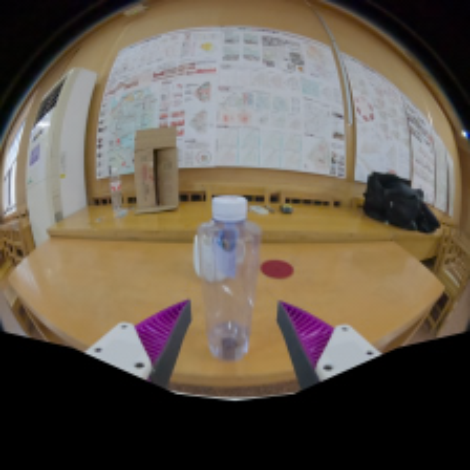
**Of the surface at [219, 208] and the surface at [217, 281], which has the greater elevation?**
the surface at [219, 208]

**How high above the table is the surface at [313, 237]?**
2.0 cm

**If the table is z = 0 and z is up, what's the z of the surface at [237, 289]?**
14.7 cm

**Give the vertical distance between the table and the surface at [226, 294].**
14.0 cm

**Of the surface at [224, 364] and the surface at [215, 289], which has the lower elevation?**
the surface at [224, 364]

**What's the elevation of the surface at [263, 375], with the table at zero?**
0.0 cm

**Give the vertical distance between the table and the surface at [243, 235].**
20.2 cm

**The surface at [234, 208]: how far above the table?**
22.5 cm

